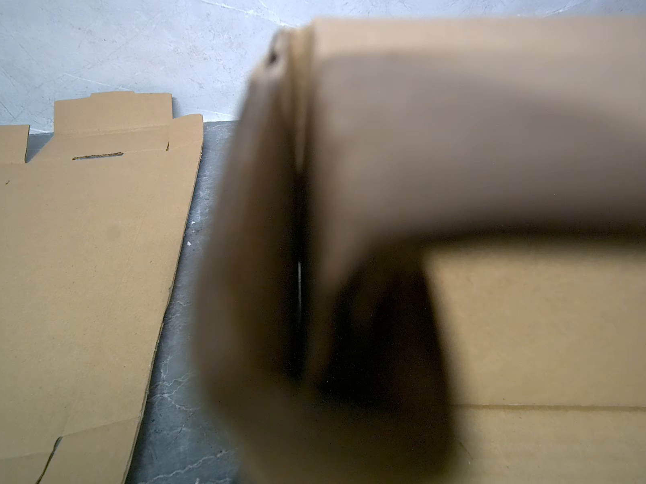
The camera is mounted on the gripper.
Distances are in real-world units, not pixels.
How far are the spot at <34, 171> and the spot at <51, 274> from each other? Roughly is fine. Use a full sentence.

The spot at <34, 171> and the spot at <51, 274> are 17 centimetres apart.

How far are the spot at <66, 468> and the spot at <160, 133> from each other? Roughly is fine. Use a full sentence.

The spot at <66, 468> and the spot at <160, 133> are 33 centimetres apart.

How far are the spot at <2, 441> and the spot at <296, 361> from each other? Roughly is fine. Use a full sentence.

The spot at <2, 441> and the spot at <296, 361> are 18 centimetres apart.

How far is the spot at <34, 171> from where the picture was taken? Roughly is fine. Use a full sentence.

The z-distance from the camera to the spot at <34, 171> is 28 centimetres.

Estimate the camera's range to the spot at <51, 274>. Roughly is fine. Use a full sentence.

Looking through the camera, the spot at <51, 274> is about 19 centimetres away.

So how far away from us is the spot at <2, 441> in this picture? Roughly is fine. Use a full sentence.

The spot at <2, 441> has a depth from the camera of 13 centimetres.

